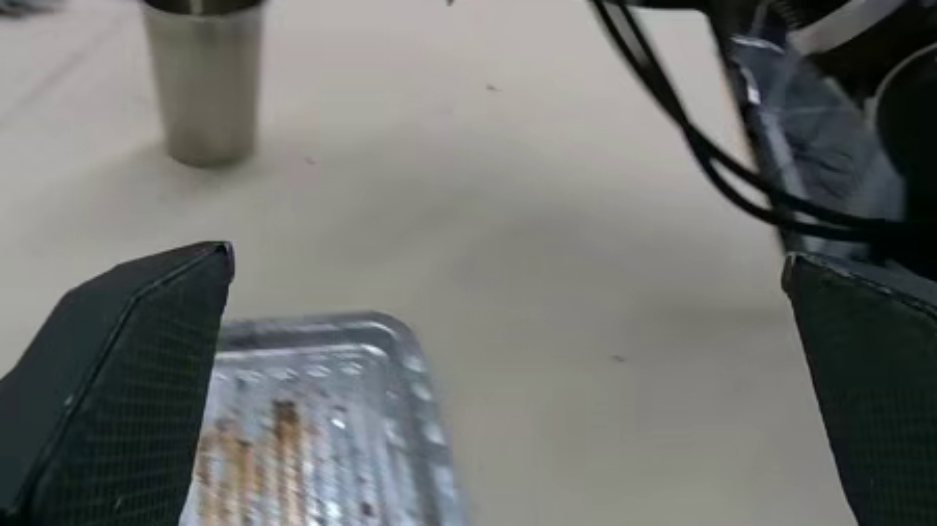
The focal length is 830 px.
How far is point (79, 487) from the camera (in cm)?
6.3
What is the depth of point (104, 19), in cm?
55.6
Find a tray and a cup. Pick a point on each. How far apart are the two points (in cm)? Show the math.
Tray: at (320, 522), depth: about 25.7 cm
Cup: at (206, 55), depth: about 37.5 cm
Difference across the image: about 18.5 cm
Depth difference = 37.5 - 25.7 = 11.8 cm
Straight-line distance = sqrt(difference across the image^2 + depth difference^2) = sqrt(18.5^2 + 11.8^2) = 21.9 cm
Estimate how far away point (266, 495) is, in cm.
26.3
